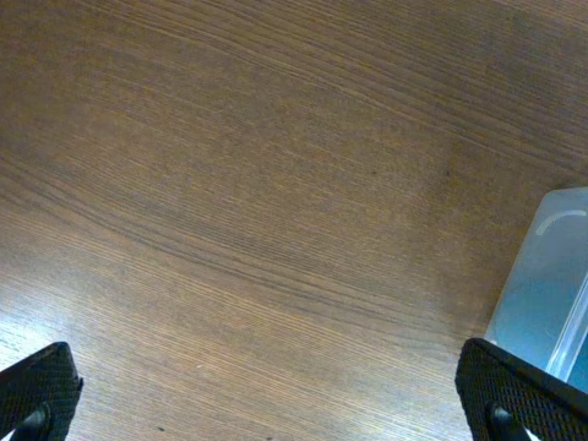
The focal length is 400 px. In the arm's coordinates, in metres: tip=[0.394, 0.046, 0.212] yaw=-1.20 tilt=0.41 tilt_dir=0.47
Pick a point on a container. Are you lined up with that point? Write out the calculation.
Container: pixel (577, 320)
Where the gripper would land: (281, 251)
Error right in the image ≈ 0.153 m
Error up in the image ≈ -0.019 m
Image right, in the arm's axes = (cos(yaw), sin(yaw)) = (cos(-1.20), sin(-1.20)) = (0.362, -0.932)
Image up, in the arm's axes = (-sin(yaw), cos(yaw)) = (0.932, 0.362)
Move = error right × image right + error up × image up = 0.153 × (0.362, -0.932) + (-0.019) × (0.932, 0.362) = (0.038, -0.149) m
New position = tip + move = (0.394, 0.046) + (0.038, -0.149) = (0.432, -0.103) m
Length of the move = √(0.038² + (-0.149)²) = 0.154 m
Lined up (within 0.02 m)? 0.154 ≥ 0.02, so no
